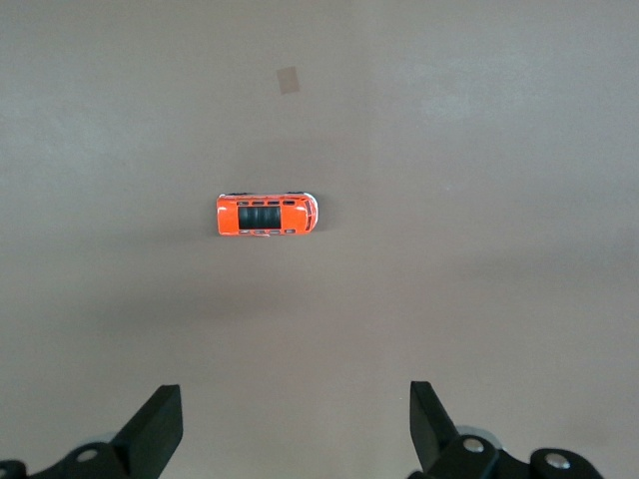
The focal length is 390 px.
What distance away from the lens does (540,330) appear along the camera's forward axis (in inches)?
21.74

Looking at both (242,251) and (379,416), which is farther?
(379,416)

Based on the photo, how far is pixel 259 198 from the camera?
0.466 m

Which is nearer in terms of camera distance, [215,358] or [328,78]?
[328,78]

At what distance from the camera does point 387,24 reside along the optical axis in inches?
17.76

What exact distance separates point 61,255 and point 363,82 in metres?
0.453

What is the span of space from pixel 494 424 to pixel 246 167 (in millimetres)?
530

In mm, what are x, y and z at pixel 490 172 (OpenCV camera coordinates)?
(216, -92, 496)

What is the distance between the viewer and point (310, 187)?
49.7cm

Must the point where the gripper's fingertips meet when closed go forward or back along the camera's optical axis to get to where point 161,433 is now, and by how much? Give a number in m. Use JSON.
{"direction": "back", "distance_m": 0.033}

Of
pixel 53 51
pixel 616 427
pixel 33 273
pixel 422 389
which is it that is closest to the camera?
pixel 422 389

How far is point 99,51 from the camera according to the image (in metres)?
0.452

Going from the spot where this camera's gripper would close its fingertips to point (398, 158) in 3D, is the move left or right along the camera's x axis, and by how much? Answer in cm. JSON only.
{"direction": "right", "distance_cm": 10.7}

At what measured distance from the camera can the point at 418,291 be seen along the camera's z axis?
534 mm

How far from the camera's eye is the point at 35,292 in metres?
0.522

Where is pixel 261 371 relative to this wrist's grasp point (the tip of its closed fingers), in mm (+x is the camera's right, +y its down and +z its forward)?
(-79, 123, 395)

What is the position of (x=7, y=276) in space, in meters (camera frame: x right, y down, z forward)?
(-0.424, 0.045, 0.516)

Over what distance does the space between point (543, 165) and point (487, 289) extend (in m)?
0.179

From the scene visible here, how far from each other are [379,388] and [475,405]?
15.0 cm

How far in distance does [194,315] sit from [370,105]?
36.5 centimetres

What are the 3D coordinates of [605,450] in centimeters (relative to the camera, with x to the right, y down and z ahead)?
(44.5, 32.6, 60.5)

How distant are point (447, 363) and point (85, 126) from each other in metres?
0.579

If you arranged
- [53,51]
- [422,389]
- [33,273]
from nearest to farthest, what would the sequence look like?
1. [422,389]
2. [53,51]
3. [33,273]

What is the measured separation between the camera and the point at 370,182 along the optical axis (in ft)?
1.629

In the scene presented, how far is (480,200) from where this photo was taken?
50.5 centimetres

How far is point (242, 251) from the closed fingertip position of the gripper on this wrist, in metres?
0.369

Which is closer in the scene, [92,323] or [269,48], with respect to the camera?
[269,48]
